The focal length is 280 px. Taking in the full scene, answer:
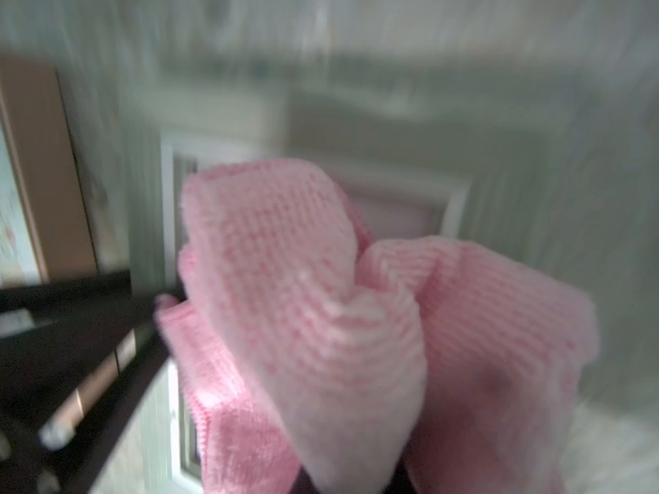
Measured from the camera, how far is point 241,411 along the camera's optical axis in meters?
0.101

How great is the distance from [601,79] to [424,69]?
4.5 cm

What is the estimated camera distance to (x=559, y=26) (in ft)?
0.223

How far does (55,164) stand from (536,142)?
20.8 cm

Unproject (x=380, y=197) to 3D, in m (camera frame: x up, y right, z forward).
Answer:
(0.016, 0.018, 0.093)

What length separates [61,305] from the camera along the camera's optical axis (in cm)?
11.3

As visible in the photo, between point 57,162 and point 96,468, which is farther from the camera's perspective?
point 57,162

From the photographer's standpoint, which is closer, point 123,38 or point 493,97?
point 493,97

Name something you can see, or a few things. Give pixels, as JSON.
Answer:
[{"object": "cloth", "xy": [308, 278]}]

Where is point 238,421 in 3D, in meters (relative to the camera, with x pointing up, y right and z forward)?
(-0.058, -0.032, 0.101)

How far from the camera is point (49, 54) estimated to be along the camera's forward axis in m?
0.132

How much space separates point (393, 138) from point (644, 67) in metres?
0.062

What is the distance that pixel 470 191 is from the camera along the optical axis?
0.273 feet

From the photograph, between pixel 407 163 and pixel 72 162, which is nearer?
pixel 407 163

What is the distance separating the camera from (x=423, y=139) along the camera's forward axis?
8.5 centimetres

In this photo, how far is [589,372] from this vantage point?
0.084 m

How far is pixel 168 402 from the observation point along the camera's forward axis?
16.3 centimetres

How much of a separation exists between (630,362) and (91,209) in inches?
9.16
